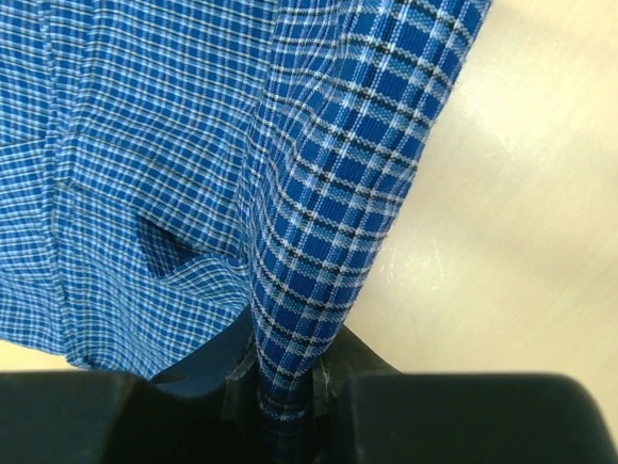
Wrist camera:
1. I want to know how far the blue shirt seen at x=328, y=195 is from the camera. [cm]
Approx. 7.1cm
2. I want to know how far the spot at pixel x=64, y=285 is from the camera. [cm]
Approx. 22.7cm
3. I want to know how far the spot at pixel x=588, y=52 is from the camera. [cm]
Approx. 19.0cm
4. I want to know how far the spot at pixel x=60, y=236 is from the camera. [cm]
Approx. 21.5cm
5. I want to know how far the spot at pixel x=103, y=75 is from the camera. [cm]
Approx. 19.5cm
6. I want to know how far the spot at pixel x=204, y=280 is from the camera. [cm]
Approx. 20.3cm
